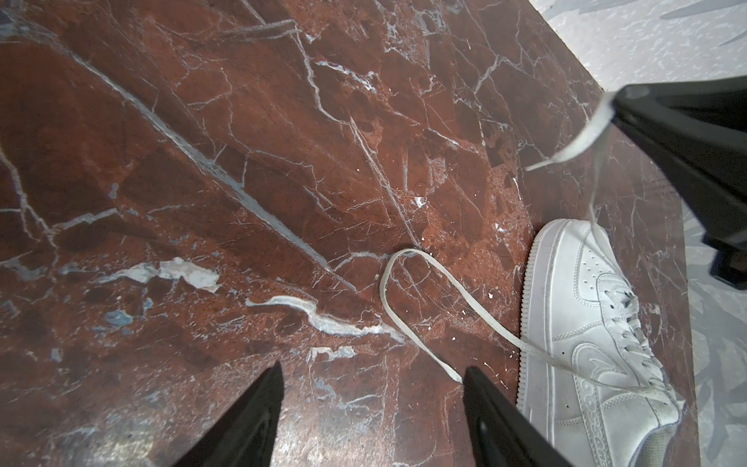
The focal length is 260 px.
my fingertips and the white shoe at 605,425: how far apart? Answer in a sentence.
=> The white shoe at 605,425 is located 249 millimeters from the end effector's fingertips.
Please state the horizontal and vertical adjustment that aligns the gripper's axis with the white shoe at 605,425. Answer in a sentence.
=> In the tool frame, pointing the fingers straight at the white shoe at 605,425 calls for a shift of 194 millimeters to the right and 143 millimeters down.
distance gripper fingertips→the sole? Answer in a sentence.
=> From the end effector fingertips to the sole it is 256 millimeters.
